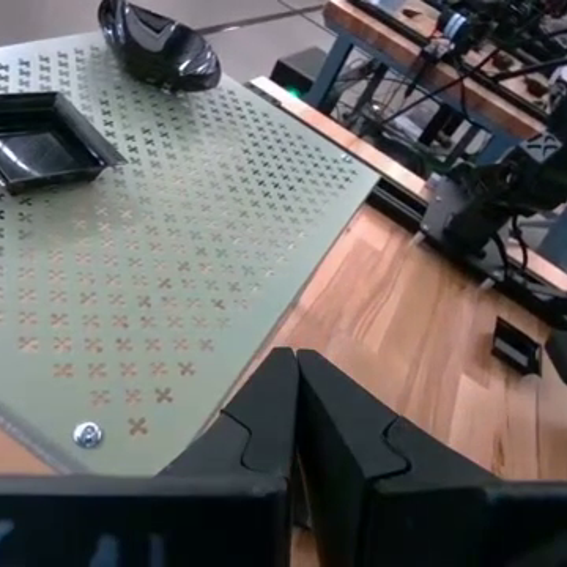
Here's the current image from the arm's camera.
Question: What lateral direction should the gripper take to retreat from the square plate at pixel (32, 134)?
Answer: Right

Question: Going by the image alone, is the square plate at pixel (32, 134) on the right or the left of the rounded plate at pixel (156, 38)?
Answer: Left

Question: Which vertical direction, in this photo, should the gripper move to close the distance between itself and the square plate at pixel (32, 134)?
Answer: Up

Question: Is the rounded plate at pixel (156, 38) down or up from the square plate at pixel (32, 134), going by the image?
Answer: Up

